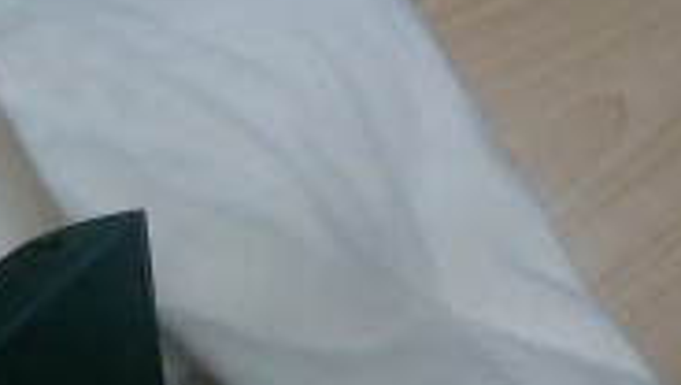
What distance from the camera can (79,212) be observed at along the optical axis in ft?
0.36

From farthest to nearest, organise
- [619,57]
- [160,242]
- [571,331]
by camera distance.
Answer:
[619,57]
[571,331]
[160,242]

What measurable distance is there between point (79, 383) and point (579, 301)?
0.305 feet

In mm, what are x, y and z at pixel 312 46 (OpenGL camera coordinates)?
(-5, 28, -156)

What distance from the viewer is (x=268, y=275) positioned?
0.12 metres

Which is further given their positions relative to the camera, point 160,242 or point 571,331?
point 571,331

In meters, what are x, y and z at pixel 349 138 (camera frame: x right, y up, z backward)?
(0.002, 0.010, -0.150)

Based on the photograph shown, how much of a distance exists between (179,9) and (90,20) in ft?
0.05

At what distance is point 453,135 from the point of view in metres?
0.16

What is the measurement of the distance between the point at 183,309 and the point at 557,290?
68 mm

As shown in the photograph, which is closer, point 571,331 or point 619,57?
point 571,331

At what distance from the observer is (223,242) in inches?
4.67

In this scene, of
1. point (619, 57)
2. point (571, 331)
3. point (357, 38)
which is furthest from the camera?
point (619, 57)

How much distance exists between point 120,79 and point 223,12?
0.110ft

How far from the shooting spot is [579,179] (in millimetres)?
188

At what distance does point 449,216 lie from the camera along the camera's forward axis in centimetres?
14.9

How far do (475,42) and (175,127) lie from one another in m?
0.12

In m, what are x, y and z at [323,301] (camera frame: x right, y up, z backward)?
(-0.002, -0.016, -0.119)

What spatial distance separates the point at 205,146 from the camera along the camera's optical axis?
126mm

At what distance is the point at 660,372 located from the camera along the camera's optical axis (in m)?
0.16

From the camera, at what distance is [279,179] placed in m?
0.13

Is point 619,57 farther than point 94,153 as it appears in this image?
Yes

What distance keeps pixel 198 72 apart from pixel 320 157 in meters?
0.03
